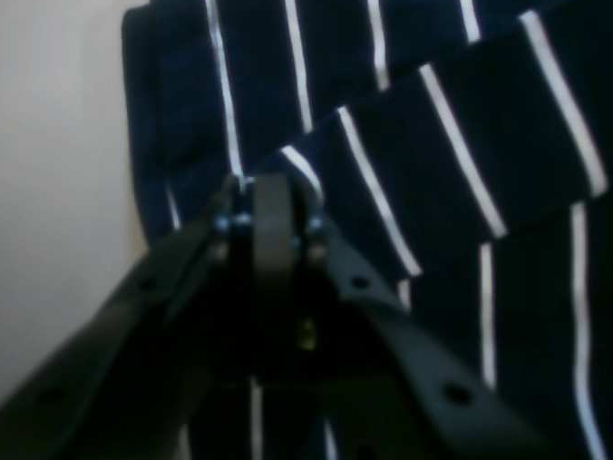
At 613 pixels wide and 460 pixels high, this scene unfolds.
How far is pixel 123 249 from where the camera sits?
0.593 feet

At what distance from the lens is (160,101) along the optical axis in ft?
0.569

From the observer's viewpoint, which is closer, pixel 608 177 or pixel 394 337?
pixel 394 337

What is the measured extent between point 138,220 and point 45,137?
52 mm

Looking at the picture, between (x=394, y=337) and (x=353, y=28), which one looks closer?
(x=394, y=337)

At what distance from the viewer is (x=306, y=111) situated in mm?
165

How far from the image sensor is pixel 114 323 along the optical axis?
0.237ft

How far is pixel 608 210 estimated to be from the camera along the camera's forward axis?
0.486 feet

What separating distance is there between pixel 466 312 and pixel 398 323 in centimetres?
8.5

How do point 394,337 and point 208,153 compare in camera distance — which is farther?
point 208,153

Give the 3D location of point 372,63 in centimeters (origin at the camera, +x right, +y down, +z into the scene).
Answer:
(2.1, -5.3, 16.1)

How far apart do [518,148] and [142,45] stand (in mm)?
129

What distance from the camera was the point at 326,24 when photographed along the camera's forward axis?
0.532 ft

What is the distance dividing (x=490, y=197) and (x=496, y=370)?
52 mm

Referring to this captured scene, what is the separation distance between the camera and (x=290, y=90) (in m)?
0.165

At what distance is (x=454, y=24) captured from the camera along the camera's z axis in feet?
0.517

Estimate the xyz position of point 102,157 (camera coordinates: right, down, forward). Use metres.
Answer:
(-0.077, -0.027, 0.179)

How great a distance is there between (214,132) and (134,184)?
0.036m

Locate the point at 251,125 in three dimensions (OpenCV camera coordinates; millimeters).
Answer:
(-19, -35, 166)

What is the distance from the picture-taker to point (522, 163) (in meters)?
0.150

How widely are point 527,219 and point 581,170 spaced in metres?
0.019
